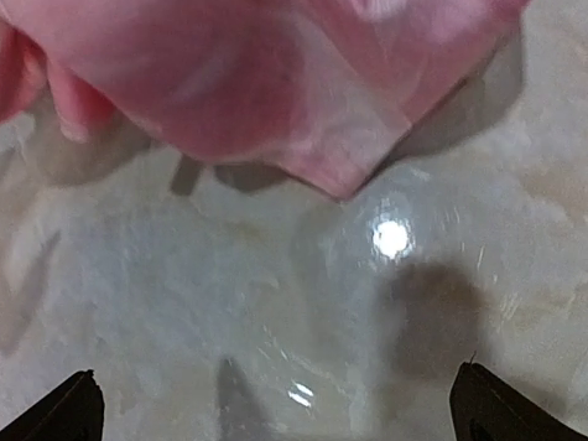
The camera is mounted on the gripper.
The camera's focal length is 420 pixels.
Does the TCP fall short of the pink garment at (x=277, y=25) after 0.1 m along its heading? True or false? False
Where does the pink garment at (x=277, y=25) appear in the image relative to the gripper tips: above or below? The pink garment at (x=277, y=25) appears above the gripper tips in the image.
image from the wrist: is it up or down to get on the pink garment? Should be up.
